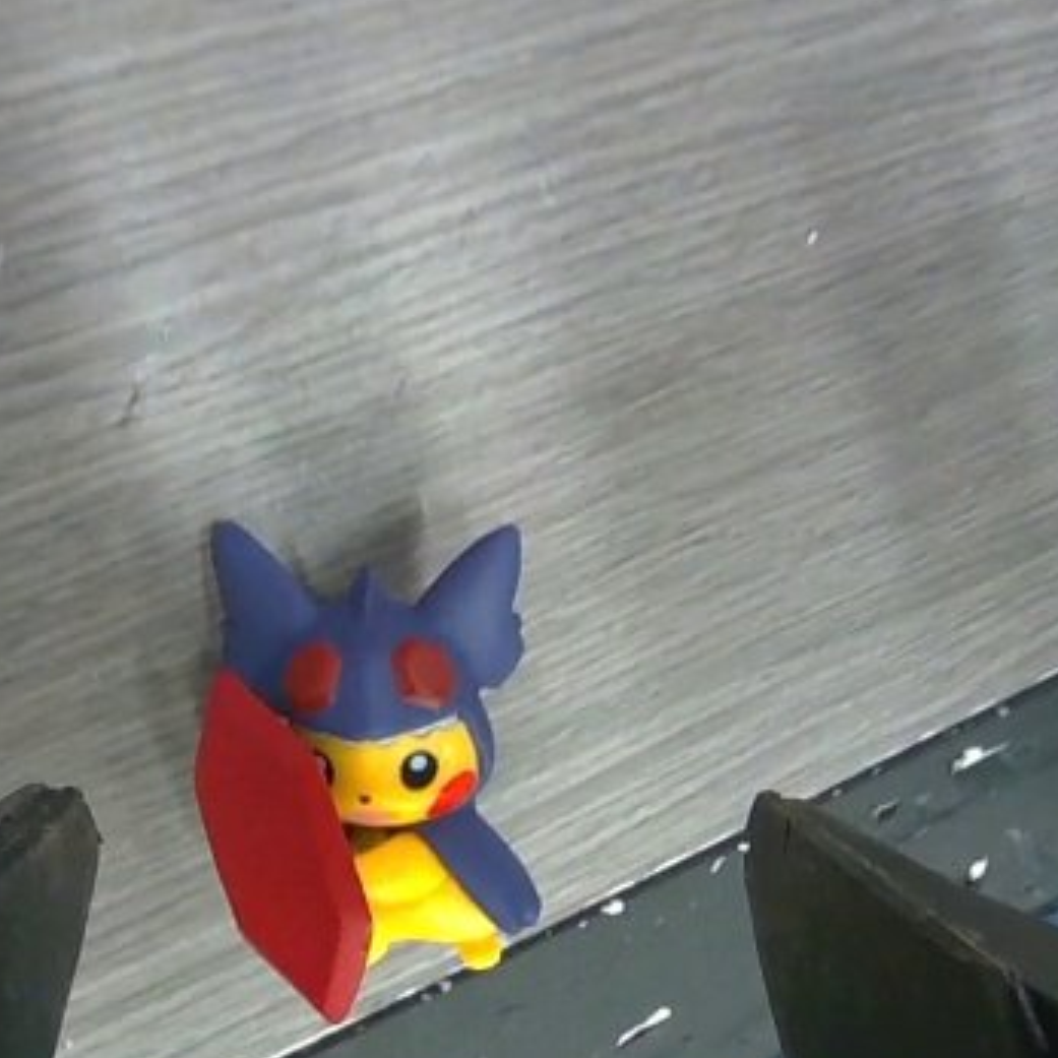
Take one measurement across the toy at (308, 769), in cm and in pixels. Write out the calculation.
Real size ≈ 4.4 cm
Edge pixels: (196, 775), (491, 760)
Size in pixels = sqrt((491 - 196)^2 + (775 - 760)^2) = 295 px
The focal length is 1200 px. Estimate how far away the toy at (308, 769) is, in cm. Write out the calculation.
Depth = focal length * real size / size in pixels = 1200 * 4.4 / 295 = 17.9 cm
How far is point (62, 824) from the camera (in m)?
0.14
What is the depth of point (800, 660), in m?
0.23
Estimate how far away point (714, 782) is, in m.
0.23
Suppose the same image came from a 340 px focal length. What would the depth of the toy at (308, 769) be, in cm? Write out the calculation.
Depth = focal length * real size / size in pixels = 340 * 4.4 / 295 = 5.1 cm
